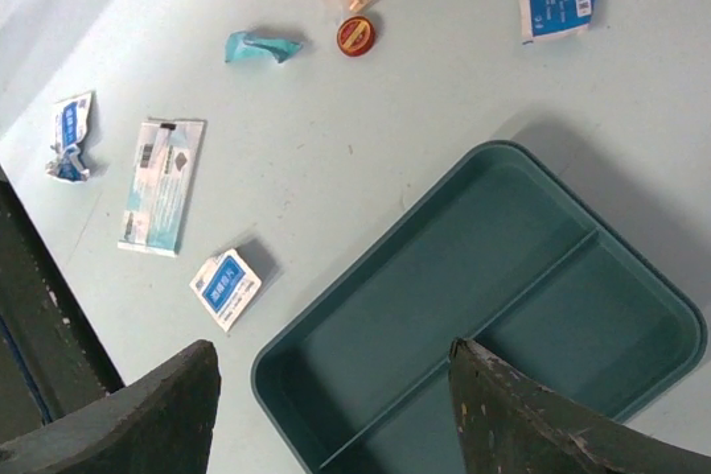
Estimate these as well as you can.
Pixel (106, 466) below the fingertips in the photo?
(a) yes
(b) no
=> a
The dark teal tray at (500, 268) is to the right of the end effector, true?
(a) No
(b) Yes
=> b
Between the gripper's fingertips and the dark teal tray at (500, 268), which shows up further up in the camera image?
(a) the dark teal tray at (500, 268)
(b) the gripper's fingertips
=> a
